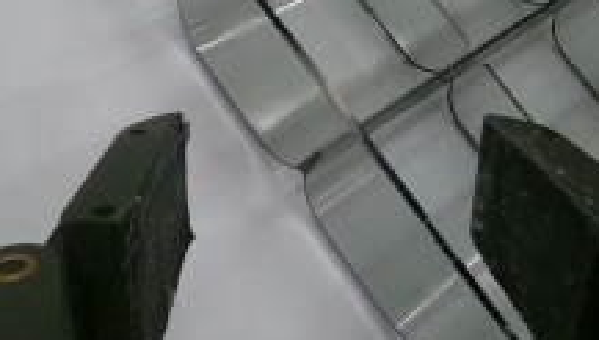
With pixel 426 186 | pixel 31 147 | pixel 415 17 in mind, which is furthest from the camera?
pixel 415 17

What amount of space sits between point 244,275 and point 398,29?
3.86 inches

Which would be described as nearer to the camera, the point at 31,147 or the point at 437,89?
the point at 31,147

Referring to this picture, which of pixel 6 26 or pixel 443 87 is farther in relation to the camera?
pixel 443 87

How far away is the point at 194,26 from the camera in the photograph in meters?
0.165

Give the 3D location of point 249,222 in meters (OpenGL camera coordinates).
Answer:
(-0.014, -0.014, -0.162)

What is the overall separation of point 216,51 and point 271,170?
0.119ft

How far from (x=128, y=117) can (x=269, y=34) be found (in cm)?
5.0

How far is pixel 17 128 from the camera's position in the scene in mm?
151

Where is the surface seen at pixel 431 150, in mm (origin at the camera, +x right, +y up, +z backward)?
(41, 6, -187)

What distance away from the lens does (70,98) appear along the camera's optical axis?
0.158m

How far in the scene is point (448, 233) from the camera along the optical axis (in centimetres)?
18.0

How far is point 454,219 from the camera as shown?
182 millimetres

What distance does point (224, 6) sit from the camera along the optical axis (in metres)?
0.145

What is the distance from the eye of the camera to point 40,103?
0.508 ft

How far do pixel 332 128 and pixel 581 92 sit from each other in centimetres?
12.5

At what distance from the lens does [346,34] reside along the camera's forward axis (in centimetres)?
19.2

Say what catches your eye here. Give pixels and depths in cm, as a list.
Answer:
- box (462, 29): 20.8 cm
